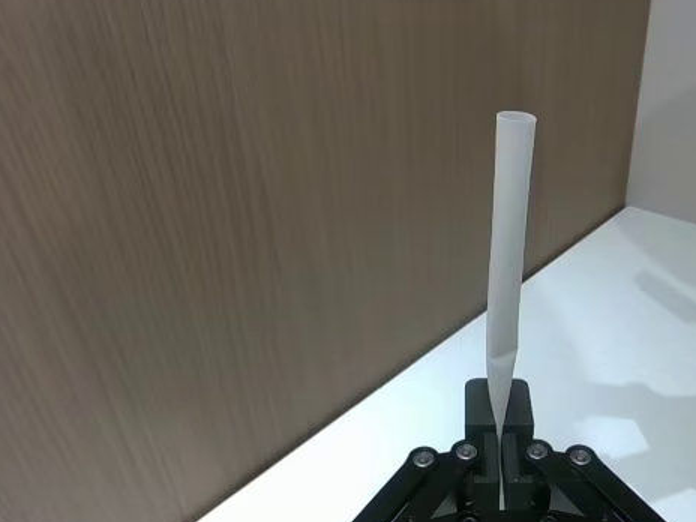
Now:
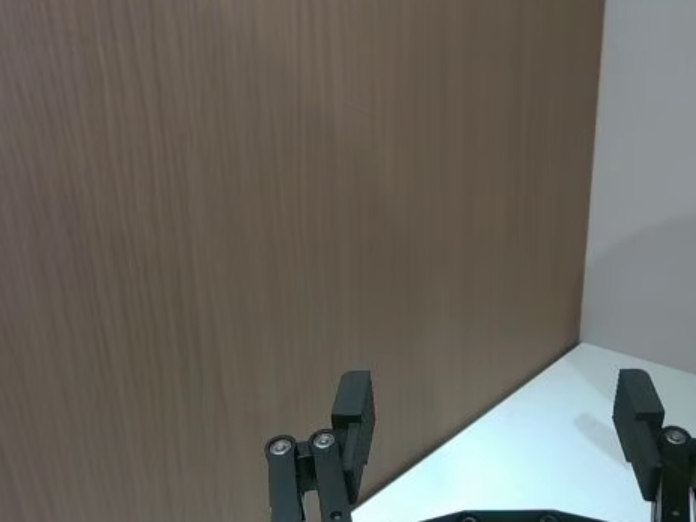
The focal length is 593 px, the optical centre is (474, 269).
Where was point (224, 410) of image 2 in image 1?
[279, 270]
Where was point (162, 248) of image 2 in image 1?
[204, 97]
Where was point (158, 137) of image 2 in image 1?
out of view
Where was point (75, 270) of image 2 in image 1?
[117, 121]
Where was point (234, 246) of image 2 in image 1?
[278, 97]
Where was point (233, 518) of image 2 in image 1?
[295, 374]
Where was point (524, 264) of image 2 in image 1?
[574, 122]
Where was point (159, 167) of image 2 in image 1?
[192, 2]
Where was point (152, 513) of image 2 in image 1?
[219, 369]
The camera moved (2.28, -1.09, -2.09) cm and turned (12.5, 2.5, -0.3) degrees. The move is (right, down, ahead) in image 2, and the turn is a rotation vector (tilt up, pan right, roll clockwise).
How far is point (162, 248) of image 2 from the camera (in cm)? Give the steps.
In image 1: (204, 97)
Lens distortion: small
Without the rotation = (204, 97) rotated by (-12.5, -2.5, 0.3) degrees = (184, 227)
Parallax in x = 184 - 162 = 22 px
Pixels from centre = 184 - 474 = -290 px
Depth = (focal length · move right - pixels from centre · move ahead) / parallax = (593 · 2.28 - (-290) · (-2.09)) / 22 = (1352.04 - 606.1) / 22 = 745.94 / 22 = 33.9 cm
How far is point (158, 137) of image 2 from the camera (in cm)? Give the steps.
In image 1: out of view, so can't triangulate
Estimated depth ≈ 32.6 cm
